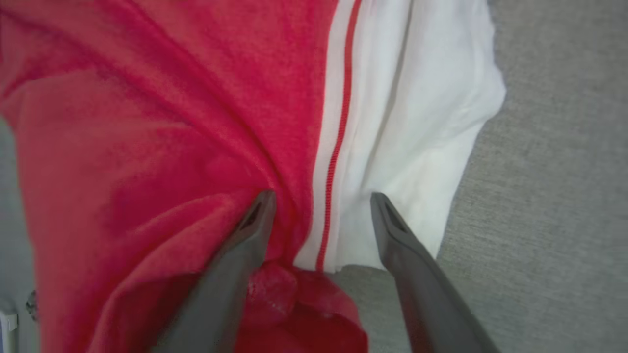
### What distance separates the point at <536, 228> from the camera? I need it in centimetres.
10.1 cm.

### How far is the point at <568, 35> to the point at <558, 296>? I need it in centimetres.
11.5 cm.

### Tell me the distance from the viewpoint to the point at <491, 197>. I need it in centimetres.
10.3 cm.

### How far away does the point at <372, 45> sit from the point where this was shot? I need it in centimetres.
9.6 cm.

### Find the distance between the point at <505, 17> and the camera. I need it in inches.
3.9 in.

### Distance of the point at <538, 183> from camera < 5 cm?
No.

